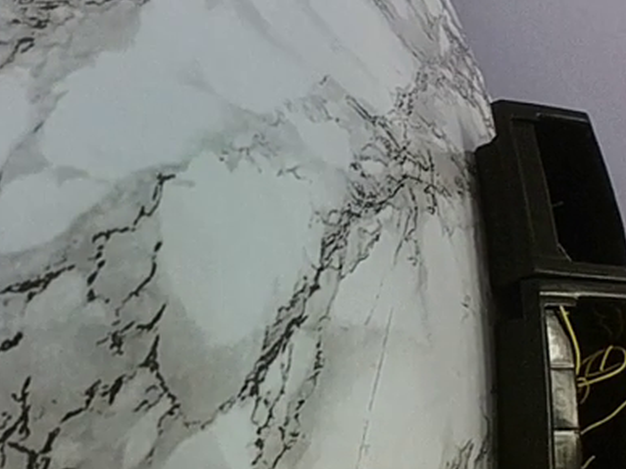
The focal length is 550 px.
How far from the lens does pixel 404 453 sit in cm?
17.2

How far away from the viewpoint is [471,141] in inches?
13.65

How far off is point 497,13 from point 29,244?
50.1 cm

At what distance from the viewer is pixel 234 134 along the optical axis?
14.0 centimetres

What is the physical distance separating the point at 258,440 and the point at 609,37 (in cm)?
48.9

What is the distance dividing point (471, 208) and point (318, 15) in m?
0.150

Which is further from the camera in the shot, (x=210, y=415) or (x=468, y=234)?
(x=468, y=234)

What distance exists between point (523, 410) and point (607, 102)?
0.350 metres

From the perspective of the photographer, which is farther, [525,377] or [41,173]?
[525,377]

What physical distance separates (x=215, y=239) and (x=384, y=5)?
21.0cm

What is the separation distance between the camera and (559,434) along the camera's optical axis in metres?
0.220

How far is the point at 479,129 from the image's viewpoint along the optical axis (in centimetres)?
37.5

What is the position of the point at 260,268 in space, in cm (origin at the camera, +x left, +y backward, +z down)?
(1.3, -13.6, 0.8)

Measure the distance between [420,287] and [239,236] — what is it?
103 millimetres

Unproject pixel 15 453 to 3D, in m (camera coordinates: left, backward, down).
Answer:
(0.046, -0.072, 0.035)

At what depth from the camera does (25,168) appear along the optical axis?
87mm

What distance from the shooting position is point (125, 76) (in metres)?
0.113

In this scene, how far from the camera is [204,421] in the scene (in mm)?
107

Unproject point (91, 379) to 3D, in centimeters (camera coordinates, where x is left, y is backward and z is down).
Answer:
(3.9, -8.8, 2.6)

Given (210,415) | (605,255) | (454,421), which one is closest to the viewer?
(210,415)

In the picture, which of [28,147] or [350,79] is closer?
[28,147]

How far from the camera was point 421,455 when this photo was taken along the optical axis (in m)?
0.183

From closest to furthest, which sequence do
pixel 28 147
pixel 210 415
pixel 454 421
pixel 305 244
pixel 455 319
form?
pixel 28 147 → pixel 210 415 → pixel 305 244 → pixel 454 421 → pixel 455 319
